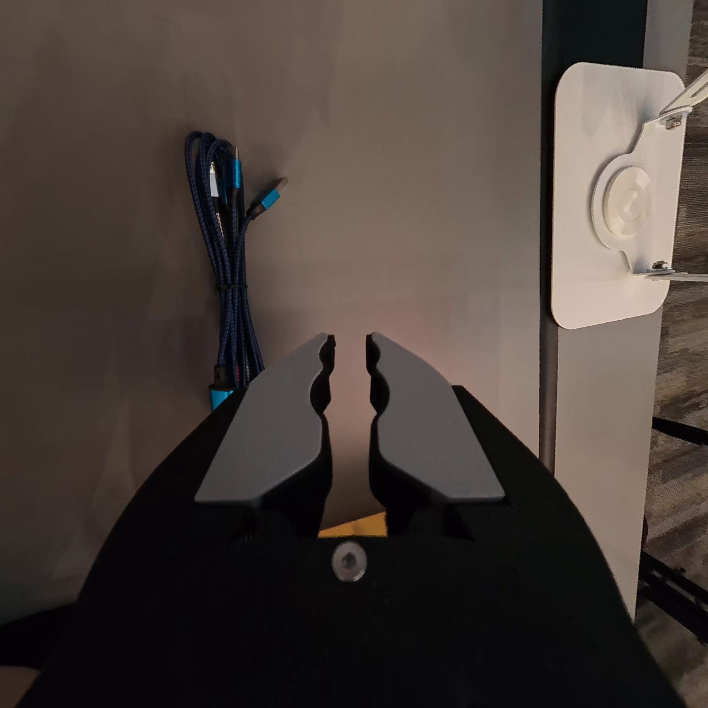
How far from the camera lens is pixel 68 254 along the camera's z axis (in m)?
0.175

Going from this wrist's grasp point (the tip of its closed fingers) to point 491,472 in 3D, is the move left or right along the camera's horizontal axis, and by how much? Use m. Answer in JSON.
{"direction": "right", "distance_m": 0.034}

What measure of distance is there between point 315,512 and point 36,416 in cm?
19.8

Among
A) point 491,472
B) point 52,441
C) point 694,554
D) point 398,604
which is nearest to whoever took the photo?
point 398,604

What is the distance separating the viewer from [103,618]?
4.7cm

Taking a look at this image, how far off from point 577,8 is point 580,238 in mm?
181

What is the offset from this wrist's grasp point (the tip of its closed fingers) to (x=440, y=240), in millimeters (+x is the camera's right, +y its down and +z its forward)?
(72, -86, 98)

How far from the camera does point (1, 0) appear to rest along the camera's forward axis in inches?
5.91

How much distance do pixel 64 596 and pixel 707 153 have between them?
2381 millimetres

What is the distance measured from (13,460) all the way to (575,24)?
0.522 metres

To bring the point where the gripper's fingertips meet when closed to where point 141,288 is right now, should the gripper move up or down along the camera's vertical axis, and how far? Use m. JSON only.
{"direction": "up", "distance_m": 0.035}

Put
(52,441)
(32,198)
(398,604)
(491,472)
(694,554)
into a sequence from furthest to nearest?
(694,554), (52,441), (32,198), (491,472), (398,604)

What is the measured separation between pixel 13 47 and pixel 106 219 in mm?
87

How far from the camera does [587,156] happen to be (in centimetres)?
26.7

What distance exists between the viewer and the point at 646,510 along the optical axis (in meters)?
1.622

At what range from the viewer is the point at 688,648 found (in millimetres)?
2003

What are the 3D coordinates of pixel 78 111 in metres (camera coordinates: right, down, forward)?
(-0.153, -0.135, 0.166)

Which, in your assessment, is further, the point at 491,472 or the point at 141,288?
the point at 141,288

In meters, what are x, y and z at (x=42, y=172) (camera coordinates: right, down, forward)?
(-0.173, -0.101, 0.165)

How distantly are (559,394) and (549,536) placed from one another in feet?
1.020

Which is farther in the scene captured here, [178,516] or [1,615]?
[1,615]

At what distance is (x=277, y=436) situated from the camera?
0.079m

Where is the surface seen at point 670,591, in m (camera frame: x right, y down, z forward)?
(1.800, 1.349, 1.689)

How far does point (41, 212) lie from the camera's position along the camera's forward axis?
168mm

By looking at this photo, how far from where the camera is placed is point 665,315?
1.428 metres

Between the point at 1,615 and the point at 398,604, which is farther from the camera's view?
the point at 1,615

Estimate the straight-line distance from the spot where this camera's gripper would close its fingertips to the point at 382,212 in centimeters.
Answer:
13.1
